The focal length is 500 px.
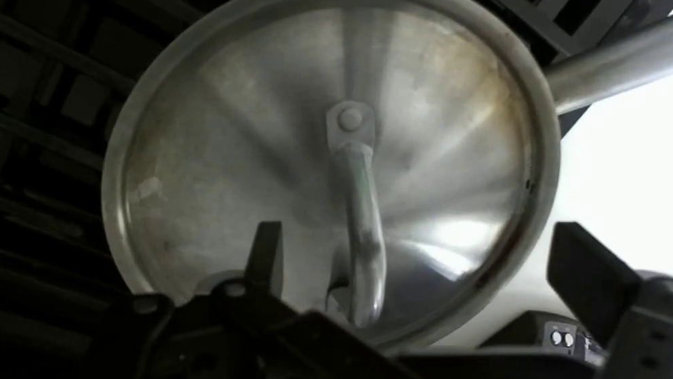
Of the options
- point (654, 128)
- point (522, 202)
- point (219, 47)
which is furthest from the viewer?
point (654, 128)

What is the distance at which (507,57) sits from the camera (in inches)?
7.25

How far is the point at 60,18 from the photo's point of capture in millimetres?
246

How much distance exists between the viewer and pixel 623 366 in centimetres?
8.4

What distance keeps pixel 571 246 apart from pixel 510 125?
0.068 m

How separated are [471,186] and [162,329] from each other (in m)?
0.149

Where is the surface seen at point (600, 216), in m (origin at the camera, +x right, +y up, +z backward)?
(0.207, -0.021, -0.398)

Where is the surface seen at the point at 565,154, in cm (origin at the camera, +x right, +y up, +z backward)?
(16.5, 2.6, -36.4)

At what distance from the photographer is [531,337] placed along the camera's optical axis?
1.471ft

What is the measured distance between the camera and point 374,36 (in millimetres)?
176

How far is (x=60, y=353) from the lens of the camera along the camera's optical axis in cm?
35.3

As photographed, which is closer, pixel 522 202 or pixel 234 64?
pixel 234 64

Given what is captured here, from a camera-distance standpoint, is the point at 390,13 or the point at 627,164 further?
the point at 627,164

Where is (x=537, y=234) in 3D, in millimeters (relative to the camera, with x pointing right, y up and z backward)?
(91, -21, -229)

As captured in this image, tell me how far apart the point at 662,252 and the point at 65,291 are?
46.4 cm

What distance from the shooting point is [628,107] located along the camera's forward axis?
35.3 centimetres

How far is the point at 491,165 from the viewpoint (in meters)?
0.209

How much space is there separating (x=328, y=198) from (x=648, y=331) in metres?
0.120

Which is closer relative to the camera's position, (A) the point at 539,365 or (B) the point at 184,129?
(A) the point at 539,365

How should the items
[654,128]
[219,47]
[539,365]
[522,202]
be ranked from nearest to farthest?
1. [539,365]
2. [219,47]
3. [522,202]
4. [654,128]

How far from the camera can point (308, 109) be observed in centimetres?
18.3

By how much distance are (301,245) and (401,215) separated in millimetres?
44

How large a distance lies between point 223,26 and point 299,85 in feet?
0.108
